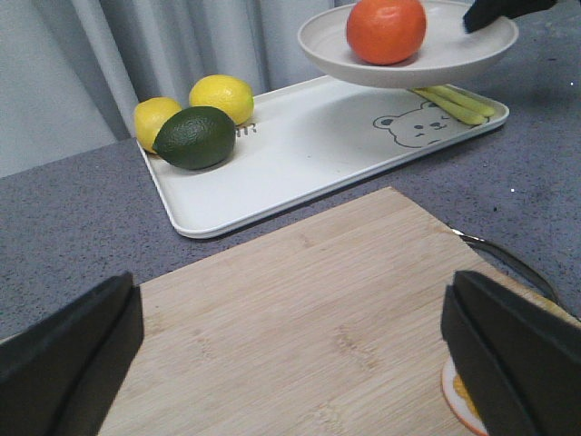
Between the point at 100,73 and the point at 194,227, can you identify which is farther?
the point at 100,73

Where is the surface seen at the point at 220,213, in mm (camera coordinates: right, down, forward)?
(-65, 15, 409)

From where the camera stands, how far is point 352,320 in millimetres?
273

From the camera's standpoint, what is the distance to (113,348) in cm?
8.8

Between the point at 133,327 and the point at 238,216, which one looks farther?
the point at 238,216

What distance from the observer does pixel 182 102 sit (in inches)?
24.64

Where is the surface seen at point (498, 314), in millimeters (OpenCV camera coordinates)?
(38, 21, 82)

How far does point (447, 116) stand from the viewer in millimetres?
508

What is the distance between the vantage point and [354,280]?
0.987 feet

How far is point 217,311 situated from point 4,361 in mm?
237

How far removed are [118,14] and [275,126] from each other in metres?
0.238

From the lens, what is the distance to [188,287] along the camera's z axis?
1.037 ft

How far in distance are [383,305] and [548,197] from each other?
19.1 centimetres

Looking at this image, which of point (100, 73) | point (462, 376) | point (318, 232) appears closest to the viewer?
point (462, 376)

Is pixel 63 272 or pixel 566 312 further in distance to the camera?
pixel 63 272

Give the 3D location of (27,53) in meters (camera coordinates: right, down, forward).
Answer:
(-0.291, -0.160, 0.496)

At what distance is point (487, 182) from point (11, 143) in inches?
20.70

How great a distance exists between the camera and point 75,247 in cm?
40.2

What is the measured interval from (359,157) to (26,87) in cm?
38.3

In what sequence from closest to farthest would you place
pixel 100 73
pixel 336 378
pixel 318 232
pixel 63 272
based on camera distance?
pixel 336 378 → pixel 318 232 → pixel 63 272 → pixel 100 73

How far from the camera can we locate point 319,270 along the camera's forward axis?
1.026 feet

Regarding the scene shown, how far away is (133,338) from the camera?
0.100 metres

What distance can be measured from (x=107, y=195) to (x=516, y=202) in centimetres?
39.3
